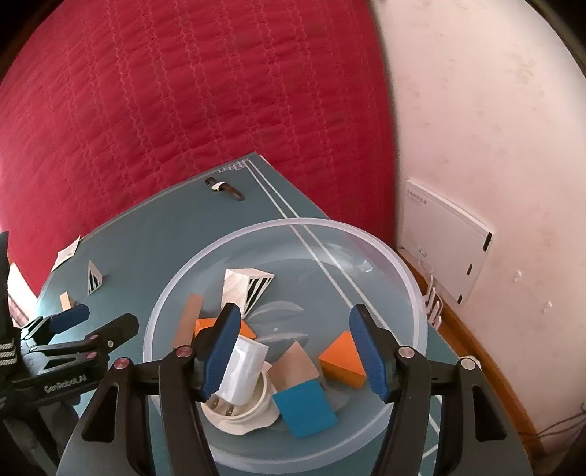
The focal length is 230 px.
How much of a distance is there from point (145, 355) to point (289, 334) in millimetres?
126

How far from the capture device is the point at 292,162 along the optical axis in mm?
644

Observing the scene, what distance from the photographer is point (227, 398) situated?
11.3 cm

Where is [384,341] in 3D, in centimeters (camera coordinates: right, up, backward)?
(3.6, -3.7, -8.0)

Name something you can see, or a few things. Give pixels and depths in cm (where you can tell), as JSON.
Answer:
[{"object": "clear bowl", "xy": [410, 278]}, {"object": "white adapter", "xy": [244, 370], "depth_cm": 12.1}]

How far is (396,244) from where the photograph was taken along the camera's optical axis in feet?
3.286

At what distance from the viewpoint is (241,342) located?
0.130m

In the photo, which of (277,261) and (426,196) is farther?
(426,196)

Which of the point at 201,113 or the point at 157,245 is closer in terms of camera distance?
the point at 157,245

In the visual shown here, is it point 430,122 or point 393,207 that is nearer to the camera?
point 430,122

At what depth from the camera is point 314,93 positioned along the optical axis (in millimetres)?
545

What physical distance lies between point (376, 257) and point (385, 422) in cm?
13.5

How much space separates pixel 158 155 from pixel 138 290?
433 mm

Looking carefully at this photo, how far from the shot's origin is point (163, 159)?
0.520 metres

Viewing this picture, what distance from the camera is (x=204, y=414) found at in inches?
4.98

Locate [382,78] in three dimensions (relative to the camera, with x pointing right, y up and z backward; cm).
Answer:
(30.0, 57.6, -56.1)

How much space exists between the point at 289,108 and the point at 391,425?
2.223 feet

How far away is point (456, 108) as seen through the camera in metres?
0.409
